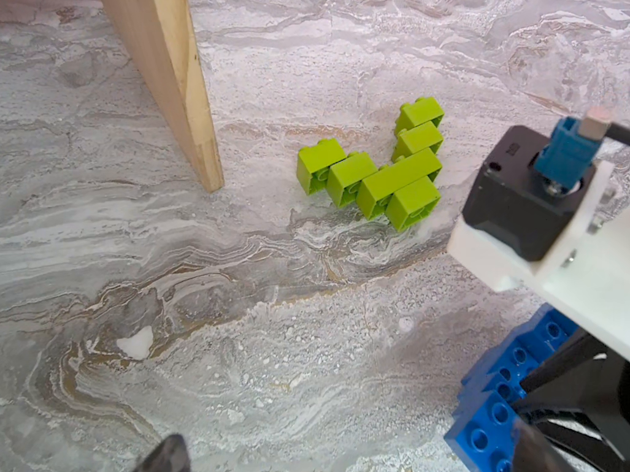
### distance camera the surface at (175, 390)
In inches, please. Number only.
10.6

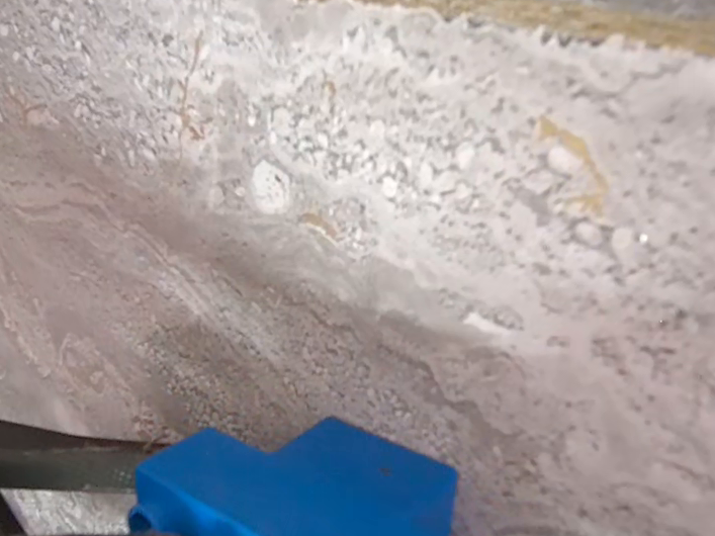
### distance camera the surface at (75, 230)
In inches, please. Number only.
7.4

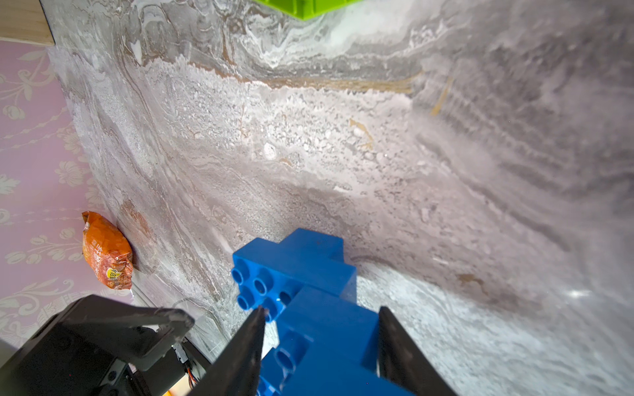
### distance camera the surface at (86, 322)
In inches, please. Number only.
5.5

